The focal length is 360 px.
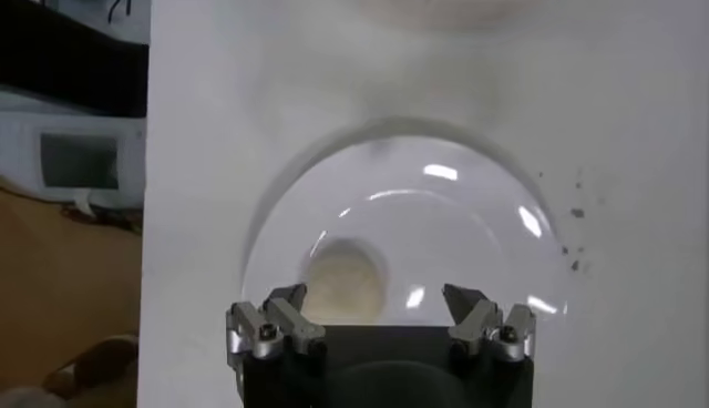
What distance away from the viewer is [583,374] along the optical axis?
0.383 metres

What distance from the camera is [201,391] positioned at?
357 millimetres

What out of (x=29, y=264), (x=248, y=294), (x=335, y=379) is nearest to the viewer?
(x=335, y=379)

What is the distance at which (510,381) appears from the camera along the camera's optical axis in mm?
148

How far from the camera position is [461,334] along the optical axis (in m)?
0.164

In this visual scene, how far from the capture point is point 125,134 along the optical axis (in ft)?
2.678

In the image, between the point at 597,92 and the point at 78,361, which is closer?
the point at 597,92

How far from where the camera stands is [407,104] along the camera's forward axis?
371mm

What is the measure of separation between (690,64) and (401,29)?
31.9cm

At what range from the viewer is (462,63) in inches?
14.75

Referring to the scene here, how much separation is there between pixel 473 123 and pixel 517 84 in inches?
2.50

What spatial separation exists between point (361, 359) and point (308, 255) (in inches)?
8.25

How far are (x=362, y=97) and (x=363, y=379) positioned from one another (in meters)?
0.288

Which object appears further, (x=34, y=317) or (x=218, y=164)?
(x=34, y=317)

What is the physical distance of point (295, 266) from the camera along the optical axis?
0.356 m

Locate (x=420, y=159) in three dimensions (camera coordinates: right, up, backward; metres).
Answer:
(0.060, 0.045, -0.353)

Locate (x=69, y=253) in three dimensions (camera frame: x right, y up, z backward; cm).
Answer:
(-76.2, -12.5, -94.7)
